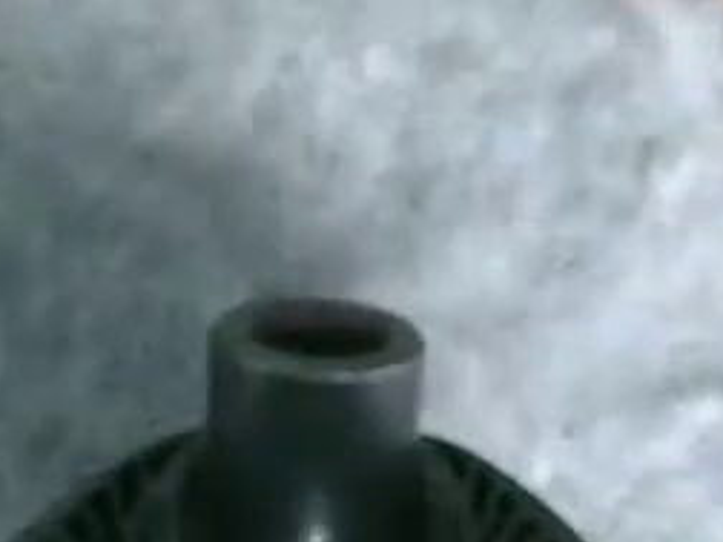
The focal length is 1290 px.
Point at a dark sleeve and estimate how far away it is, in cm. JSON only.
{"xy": [319, 402], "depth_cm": 10.4}
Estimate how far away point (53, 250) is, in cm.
13.3
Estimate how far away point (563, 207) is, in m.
0.14
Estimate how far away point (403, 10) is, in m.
0.14
